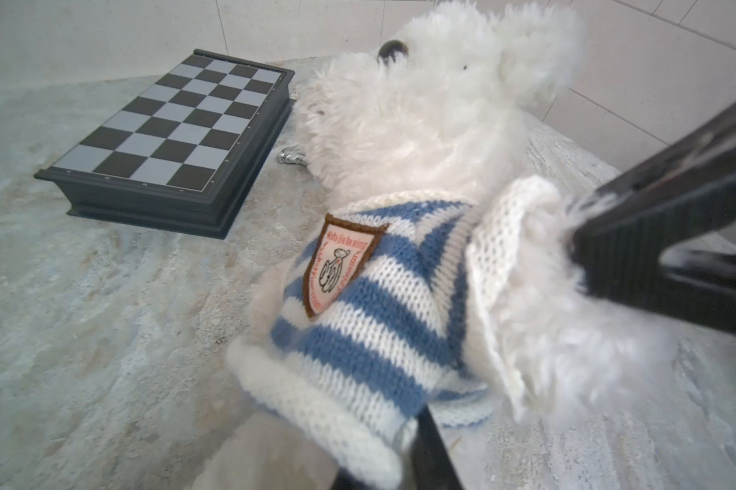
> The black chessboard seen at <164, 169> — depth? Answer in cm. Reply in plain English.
The distance between the lens and the black chessboard seen at <164, 169> is 24.2 cm.
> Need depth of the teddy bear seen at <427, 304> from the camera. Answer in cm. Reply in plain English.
Measured from the camera, the teddy bear seen at <427, 304> is 6.8 cm away.
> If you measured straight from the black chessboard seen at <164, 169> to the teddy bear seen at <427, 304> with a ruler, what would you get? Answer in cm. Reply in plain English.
The distance of the black chessboard seen at <164, 169> from the teddy bear seen at <427, 304> is about 27.6 cm.
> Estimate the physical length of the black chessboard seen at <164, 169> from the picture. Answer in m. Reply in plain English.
At full length, the black chessboard seen at <164, 169> measures close to 0.231 m.
